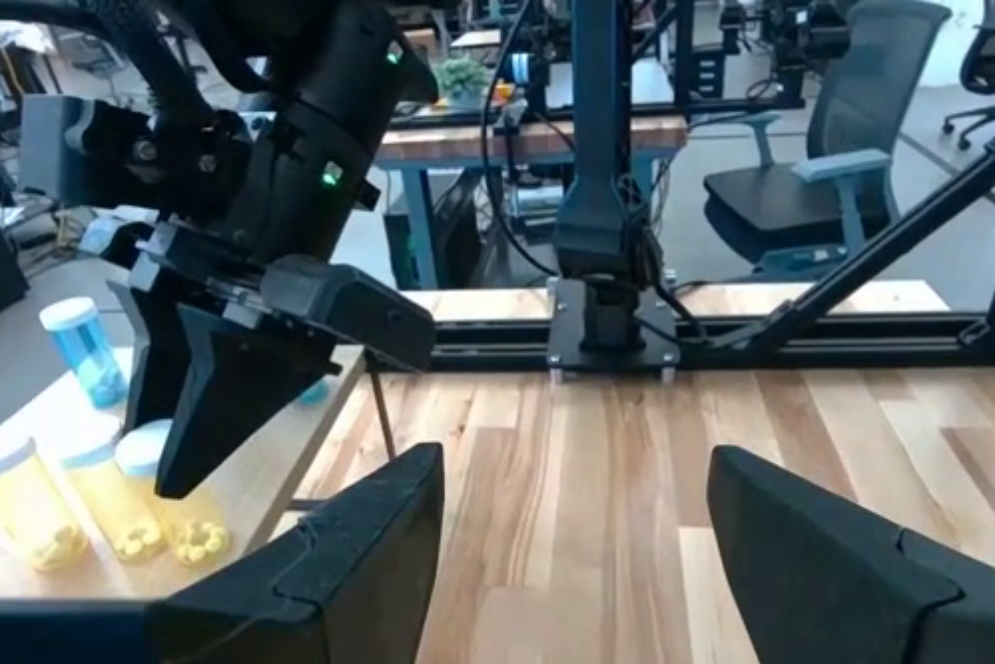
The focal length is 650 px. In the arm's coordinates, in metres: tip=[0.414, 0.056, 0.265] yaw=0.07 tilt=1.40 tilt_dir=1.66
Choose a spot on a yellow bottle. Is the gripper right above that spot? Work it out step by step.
Yellow bottle: pixel (80, 445)
Spot straight below the gripper: below the picture
Offset right in the picture: about -0.192 m
Offset up in the picture: about 0.115 m
Picture right, in the arm's axes = (cos(yaw), sin(yaw)) = (cos(0.07), sin(0.07)) = (0.998, 0.070)
Picture up, in the arm's axes = (-sin(yaw), cos(yaw)) = (-0.070, 0.998)
Move = offset right * picture right + offset up * picture up = -0.192 * (0.998, 0.070) + 0.115 * (-0.070, 0.998) = (-0.200, 0.101) m
Target = tip + move = (0.414, 0.056) + (-0.200, 0.101) = (0.214, 0.157) m
Distance to move = sqrt((-0.200)^2 + 0.101^2) = 0.224 m
Lined up (within 0.02 m)? 0.224 >= 0.02, so no
